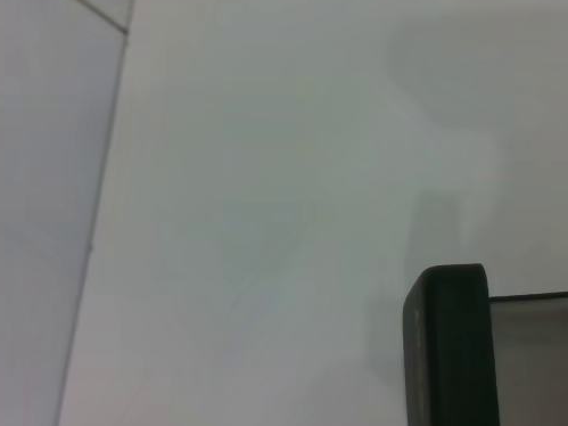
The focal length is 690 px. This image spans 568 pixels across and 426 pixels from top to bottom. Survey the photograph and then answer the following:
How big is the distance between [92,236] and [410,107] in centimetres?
20.3

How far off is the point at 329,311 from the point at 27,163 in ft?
0.59

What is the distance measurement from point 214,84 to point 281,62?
0.05 m

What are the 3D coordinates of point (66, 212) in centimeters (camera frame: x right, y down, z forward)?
(-12.4, 0.0, 39.7)

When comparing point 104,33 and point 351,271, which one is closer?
point 351,271

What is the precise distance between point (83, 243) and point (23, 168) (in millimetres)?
58

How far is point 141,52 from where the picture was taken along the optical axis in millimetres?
445

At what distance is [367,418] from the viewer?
0.30 m

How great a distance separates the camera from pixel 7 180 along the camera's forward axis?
1.193 feet

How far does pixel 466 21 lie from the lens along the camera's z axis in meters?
0.33

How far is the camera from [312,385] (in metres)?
0.32

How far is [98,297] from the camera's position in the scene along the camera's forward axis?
40.3 cm

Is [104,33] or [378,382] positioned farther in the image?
[104,33]

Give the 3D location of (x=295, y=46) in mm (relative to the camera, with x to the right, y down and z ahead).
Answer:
(6, -92, 382)

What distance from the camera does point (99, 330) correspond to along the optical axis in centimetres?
39.5

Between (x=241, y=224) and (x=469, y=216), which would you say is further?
(x=241, y=224)

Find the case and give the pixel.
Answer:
[451, 375]

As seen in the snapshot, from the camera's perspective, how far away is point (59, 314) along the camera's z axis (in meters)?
0.39
